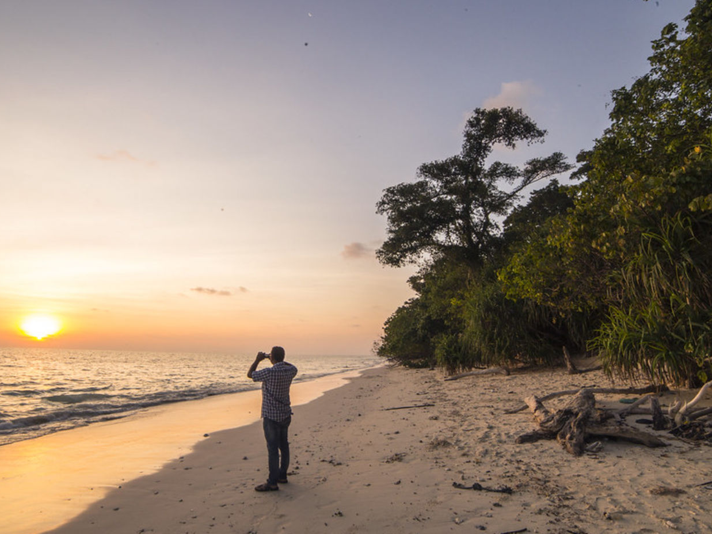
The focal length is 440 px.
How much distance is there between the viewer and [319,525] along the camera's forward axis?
14.7ft

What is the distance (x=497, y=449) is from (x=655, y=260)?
443 cm

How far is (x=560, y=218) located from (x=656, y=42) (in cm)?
493

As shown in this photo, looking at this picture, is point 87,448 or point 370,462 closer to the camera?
point 370,462

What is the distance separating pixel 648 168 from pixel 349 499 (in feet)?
28.2

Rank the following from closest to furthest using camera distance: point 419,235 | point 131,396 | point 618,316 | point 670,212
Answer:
point 670,212 < point 618,316 < point 131,396 < point 419,235

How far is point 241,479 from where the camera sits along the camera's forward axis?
637 cm

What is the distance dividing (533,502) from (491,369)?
42.9 feet

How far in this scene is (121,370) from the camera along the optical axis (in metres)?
43.5

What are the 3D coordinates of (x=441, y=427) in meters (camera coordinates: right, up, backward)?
(1.64, -3.11, -8.69)

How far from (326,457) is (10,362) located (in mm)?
72066

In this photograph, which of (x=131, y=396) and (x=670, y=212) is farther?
(x=131, y=396)

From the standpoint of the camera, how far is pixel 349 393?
19391 mm

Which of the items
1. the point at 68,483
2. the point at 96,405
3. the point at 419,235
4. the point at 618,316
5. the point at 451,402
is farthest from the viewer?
the point at 419,235

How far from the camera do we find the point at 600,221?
9700 millimetres

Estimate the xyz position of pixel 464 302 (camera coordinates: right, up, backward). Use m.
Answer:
(4.81, -1.59, -20.28)

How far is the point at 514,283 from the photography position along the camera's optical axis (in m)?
13.9

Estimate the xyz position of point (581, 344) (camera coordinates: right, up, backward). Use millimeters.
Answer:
(8280, -2879, -16997)

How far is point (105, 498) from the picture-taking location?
19.2 feet

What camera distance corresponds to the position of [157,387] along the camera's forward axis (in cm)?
2539

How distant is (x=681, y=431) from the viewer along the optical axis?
670 cm

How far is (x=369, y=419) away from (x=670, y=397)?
6.09m
